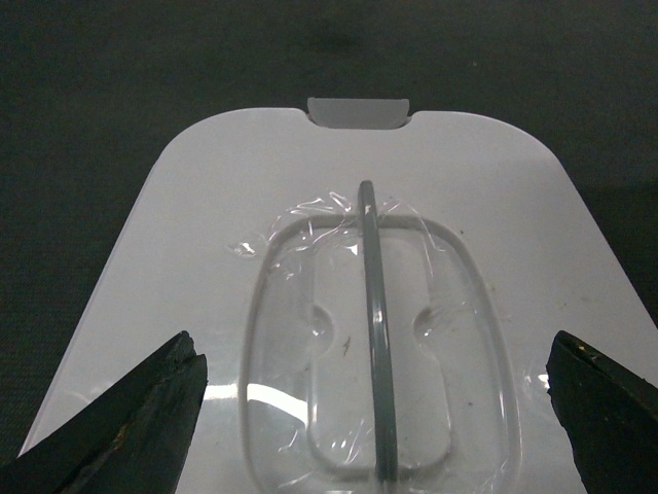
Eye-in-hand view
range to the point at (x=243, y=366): 15.1 cm.
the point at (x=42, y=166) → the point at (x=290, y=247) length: 18.9 cm.
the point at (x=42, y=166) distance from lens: 25.9 cm.
